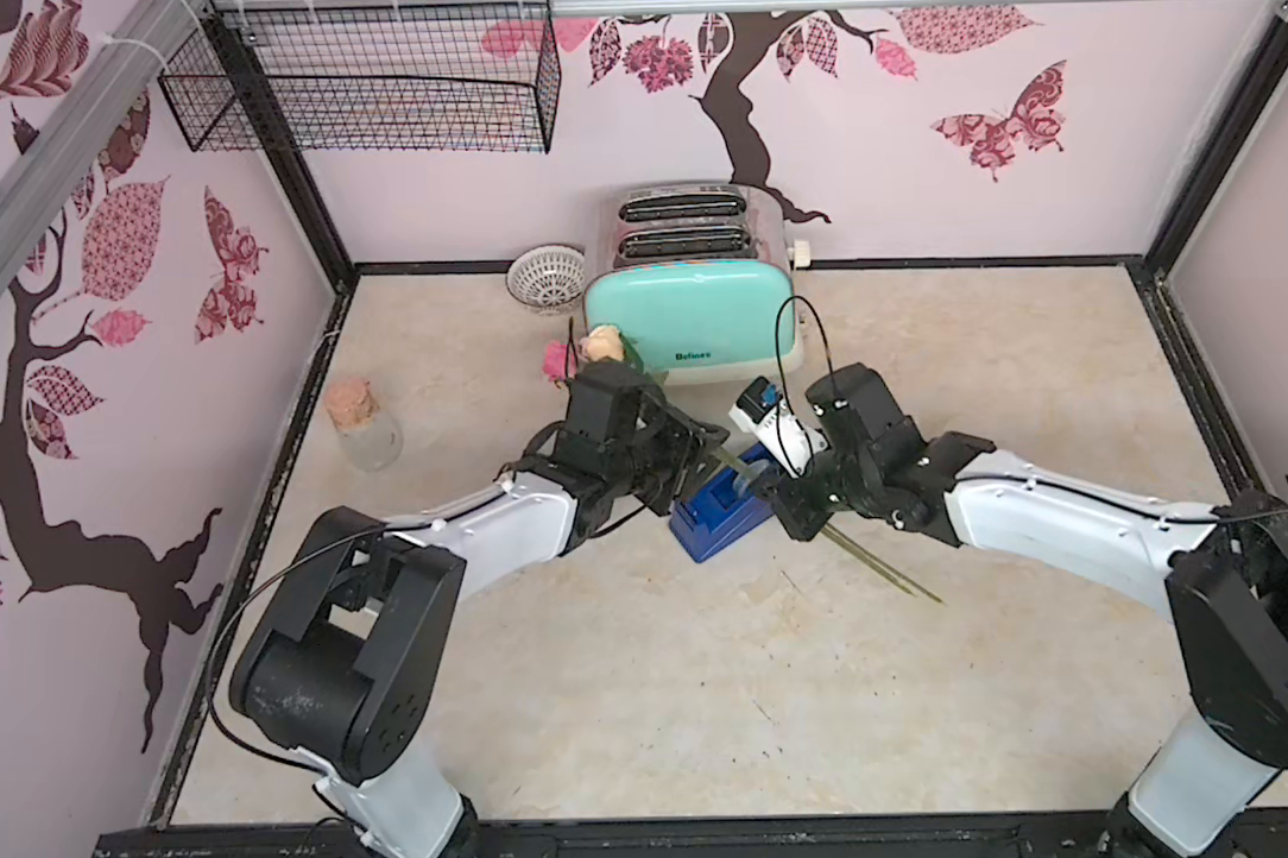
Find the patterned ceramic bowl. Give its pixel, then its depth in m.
(548, 276), 1.189 m
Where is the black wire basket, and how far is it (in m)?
(238, 80), 0.980 m
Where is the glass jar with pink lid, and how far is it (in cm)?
(370, 440), 98.4 cm
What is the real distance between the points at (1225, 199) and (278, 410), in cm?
128.6
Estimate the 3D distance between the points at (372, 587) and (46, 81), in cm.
55.1
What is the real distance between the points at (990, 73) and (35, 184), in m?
0.975
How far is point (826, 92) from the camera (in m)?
1.082
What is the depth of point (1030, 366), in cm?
111.9
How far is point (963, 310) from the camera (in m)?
1.188
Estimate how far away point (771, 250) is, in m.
1.024
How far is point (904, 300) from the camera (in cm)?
120.4
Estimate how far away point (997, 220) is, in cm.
123.2
